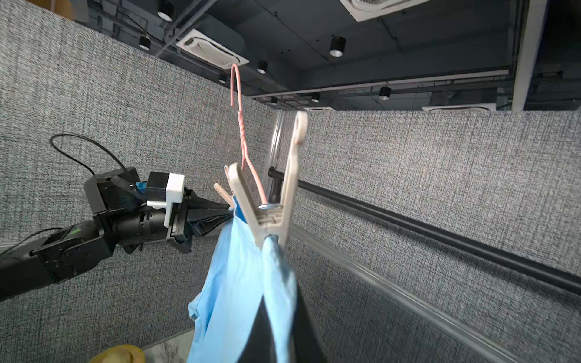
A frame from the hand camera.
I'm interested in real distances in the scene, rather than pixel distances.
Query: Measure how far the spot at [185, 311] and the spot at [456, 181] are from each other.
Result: Approx. 42.1 in
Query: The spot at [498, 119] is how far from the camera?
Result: Approx. 17.5 in
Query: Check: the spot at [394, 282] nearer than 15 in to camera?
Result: Nope
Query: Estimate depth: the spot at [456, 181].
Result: Approx. 19.3 in
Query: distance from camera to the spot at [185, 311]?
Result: Approx. 34.6 in
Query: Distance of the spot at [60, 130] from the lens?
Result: Approx. 20.8 in
